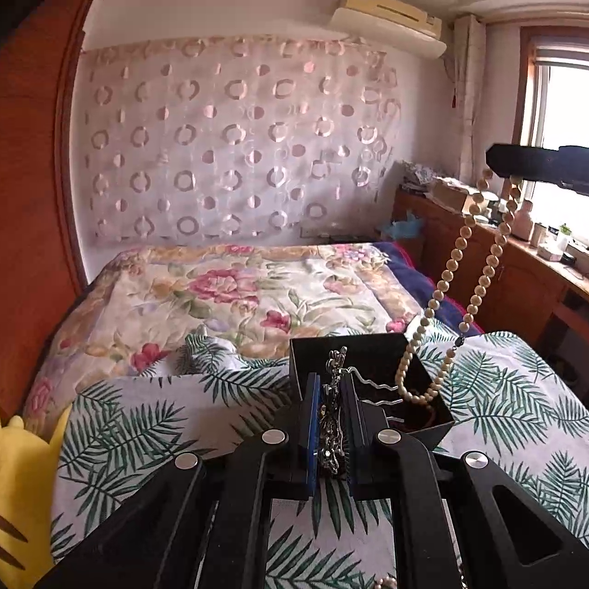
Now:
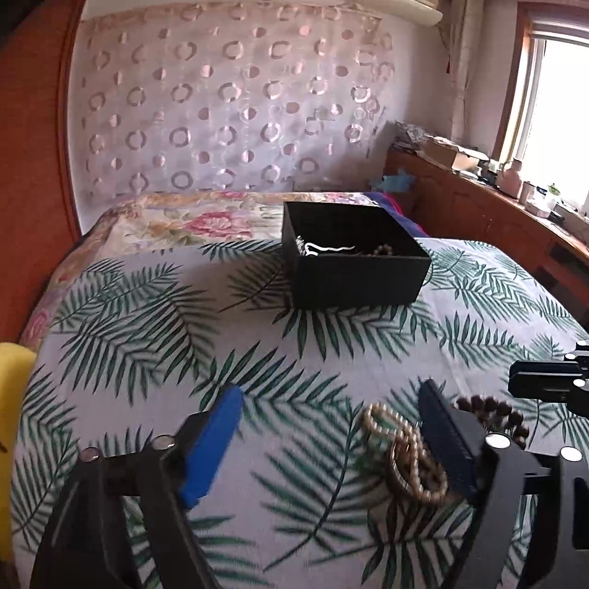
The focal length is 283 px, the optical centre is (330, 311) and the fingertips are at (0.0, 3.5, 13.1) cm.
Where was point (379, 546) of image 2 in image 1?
out of view
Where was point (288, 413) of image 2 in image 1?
out of view
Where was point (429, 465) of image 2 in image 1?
out of view
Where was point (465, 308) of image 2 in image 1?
[483, 444]
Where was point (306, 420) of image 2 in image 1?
out of view
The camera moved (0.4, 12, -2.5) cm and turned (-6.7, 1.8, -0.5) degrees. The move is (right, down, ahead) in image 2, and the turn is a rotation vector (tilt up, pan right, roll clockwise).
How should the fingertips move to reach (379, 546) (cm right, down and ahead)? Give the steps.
Same point in image 1: out of view, so can't triangulate
Depth: about 11.5 cm
Right of the camera: about 2.8 cm
Down from the camera: about 13.1 cm
Offset = (right, down, depth) - fingertips = (2.8, 13.1, 11.5) - (0.0, 3.5, 13.1) = (2.8, 9.6, -1.6) cm
Between the fingers? no
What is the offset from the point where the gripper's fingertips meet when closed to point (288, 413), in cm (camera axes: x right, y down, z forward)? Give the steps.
Same point in image 1: out of view, so can't triangulate
Depth: about 17.7 cm
Right of the camera: about -2.7 cm
Down from the camera: about 6.8 cm
Offset = (right, down, depth) - fingertips = (-2.7, 6.8, 17.7) - (0.0, 3.5, 13.1) = (-2.7, 3.3, 4.6) cm
Between the fingers? no
